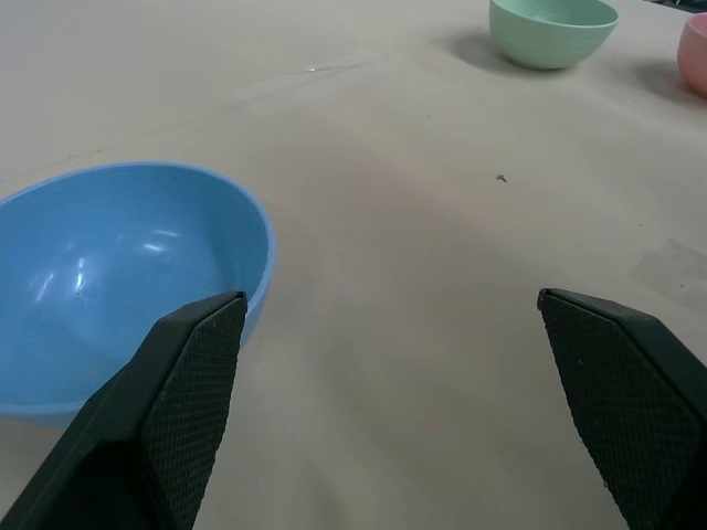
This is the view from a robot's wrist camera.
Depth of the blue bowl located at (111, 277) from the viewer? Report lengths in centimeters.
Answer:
21.7 centimeters.
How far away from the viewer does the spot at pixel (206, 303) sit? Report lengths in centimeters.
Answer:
9.0 centimeters.
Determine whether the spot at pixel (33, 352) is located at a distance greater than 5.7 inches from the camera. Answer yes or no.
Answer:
Yes.
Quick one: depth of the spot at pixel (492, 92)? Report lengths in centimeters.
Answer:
41.1 centimeters.
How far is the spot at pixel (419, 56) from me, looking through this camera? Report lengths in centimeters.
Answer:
46.0 centimeters.
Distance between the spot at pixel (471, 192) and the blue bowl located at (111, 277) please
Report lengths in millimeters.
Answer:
229 millimeters.
